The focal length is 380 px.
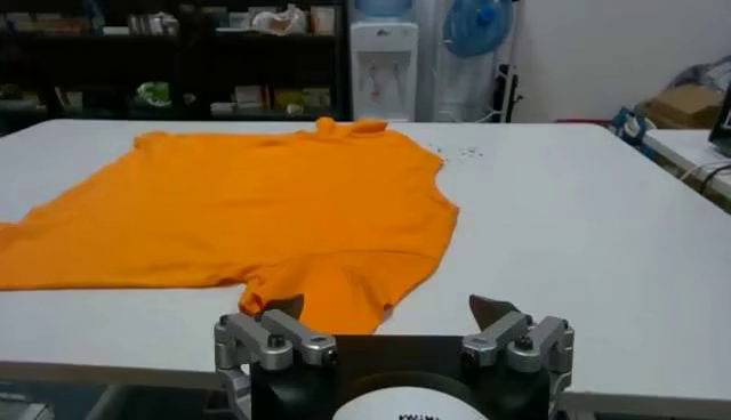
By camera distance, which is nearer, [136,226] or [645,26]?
[136,226]

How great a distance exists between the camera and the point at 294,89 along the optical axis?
6.662 feet

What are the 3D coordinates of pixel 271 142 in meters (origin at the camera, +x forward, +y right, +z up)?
(0.677, -0.175, 0.133)

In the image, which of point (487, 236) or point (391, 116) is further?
point (391, 116)

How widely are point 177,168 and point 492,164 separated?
50.6cm

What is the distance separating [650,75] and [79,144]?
2506 mm

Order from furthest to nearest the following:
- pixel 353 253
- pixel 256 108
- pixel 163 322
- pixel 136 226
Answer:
pixel 256 108
pixel 136 226
pixel 353 253
pixel 163 322

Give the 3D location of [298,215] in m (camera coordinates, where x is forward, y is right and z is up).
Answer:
(0.477, -0.088, 0.001)

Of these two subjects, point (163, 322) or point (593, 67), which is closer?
point (163, 322)

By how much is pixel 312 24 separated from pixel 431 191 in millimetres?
1520

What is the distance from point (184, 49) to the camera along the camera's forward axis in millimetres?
1307

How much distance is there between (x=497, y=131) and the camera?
72.2 cm

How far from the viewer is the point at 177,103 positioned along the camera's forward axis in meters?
1.472

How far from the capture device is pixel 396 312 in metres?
0.343

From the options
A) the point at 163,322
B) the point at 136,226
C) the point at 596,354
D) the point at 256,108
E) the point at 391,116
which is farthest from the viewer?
the point at 256,108

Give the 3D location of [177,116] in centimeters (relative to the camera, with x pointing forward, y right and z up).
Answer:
(151.1, -77.1, 40.0)

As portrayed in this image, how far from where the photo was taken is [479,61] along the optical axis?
199.5 centimetres

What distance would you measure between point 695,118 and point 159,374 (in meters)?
2.284

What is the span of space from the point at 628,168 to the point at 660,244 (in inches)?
8.17

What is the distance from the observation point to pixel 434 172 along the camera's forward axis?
1.875 ft

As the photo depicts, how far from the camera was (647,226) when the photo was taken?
1.476ft

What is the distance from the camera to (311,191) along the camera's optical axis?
53.0 centimetres

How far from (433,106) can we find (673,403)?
1854 millimetres
